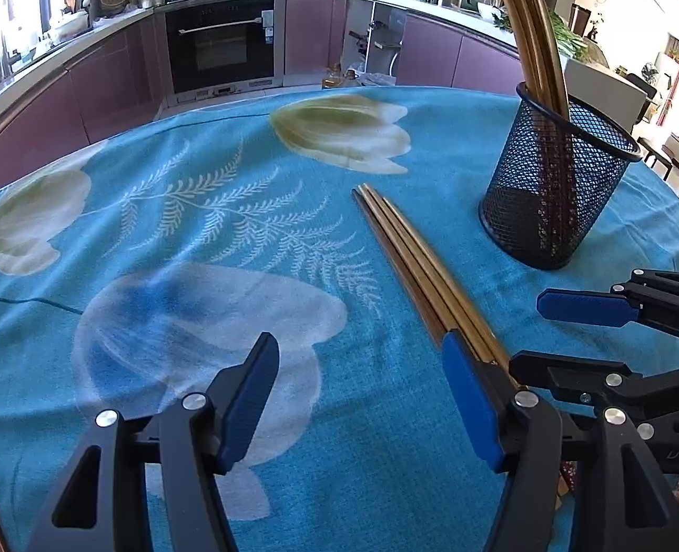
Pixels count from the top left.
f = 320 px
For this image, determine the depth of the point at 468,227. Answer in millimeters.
198 millimeters
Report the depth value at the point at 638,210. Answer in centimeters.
23.4 centimeters
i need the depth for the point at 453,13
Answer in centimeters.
73.9 centimeters
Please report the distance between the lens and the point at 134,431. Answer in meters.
0.069 meters
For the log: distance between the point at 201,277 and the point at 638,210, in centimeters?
41.0 centimeters
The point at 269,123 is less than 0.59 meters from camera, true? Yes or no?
yes
